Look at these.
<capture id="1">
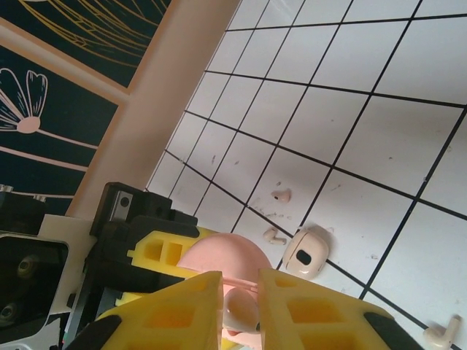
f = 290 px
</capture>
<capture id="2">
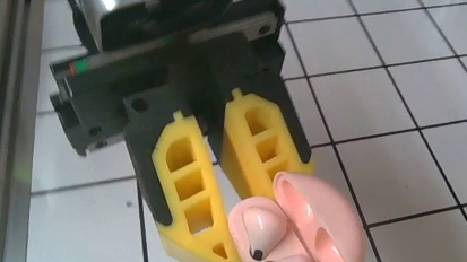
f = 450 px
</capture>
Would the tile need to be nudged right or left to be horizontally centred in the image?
left
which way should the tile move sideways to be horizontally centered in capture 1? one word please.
left
